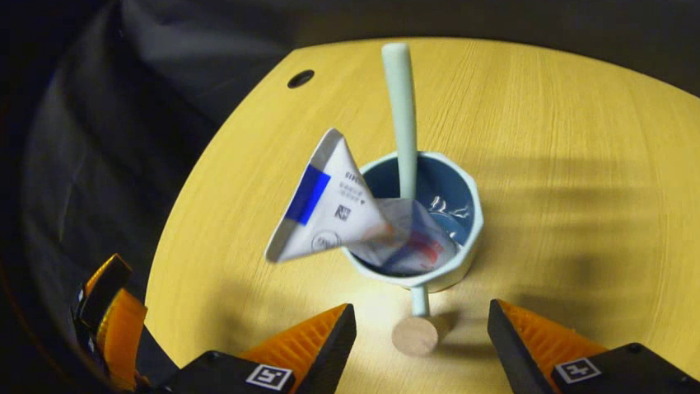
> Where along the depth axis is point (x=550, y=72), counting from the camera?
Approximately 243 mm.
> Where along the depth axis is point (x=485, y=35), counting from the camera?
Approximately 310 mm.
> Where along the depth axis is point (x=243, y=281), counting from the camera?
Approximately 274 mm.
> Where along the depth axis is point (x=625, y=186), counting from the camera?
Approximately 149 mm.
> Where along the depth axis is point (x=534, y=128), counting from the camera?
Approximately 221 mm.
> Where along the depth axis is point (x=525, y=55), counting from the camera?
Approximately 271 mm.
